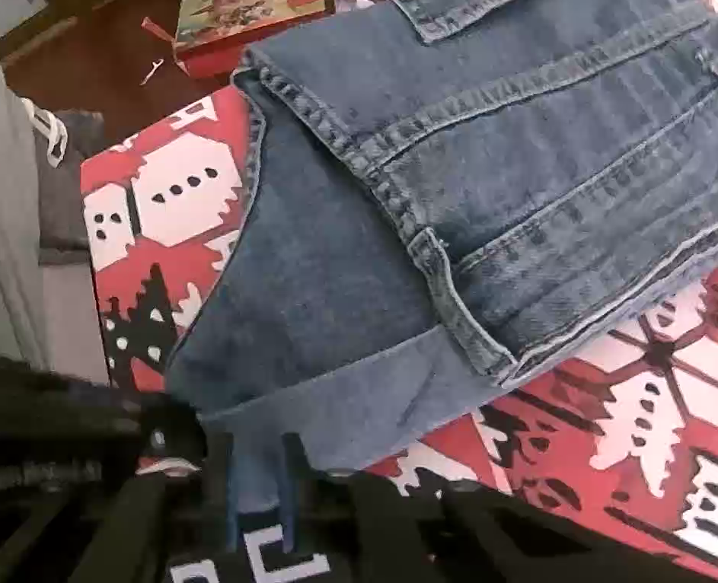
(1) Tell me the distance from the viewpoint to the spot at x=614, y=493. Use a full sentence.
Solution: The depth at the spot at x=614, y=493 is 18.4 centimetres.
(2) How far does the camera sit from the spot at x=122, y=20? Use a full sentence.
Solution: The depth of the spot at x=122, y=20 is 116.3 centimetres.
(3) what's the real distance the spot at x=671, y=532 to the spot at x=585, y=208
Use a full sentence.
Solution: The spot at x=585, y=208 lies at a distance from the spot at x=671, y=532 of about 12.3 centimetres.
(4) Compute the depth of the spot at x=649, y=110 in camera coordinates. Use a full sentence.
Solution: The spot at x=649, y=110 is at a depth of 19.9 centimetres.
(5) How far does the spot at x=625, y=456 sit from the spot at x=614, y=493? Use a full sentence.
Solution: Measured in 3D, the distance from the spot at x=614, y=493 to the spot at x=625, y=456 is 1.4 centimetres.
(6) Which is the closer of the two, the spot at x=125, y=119 or the spot at x=625, y=456? Use a full sentence.
Solution: Measured from the camera, the closer of the spot at x=125, y=119 and the spot at x=625, y=456 is the spot at x=625, y=456.
(7) For the log: distance between the spot at x=125, y=119 and the spot at x=122, y=20? Use a full sentence.
Solution: Measured in 3D, the distance from the spot at x=125, y=119 to the spot at x=122, y=20 is 34.5 centimetres.
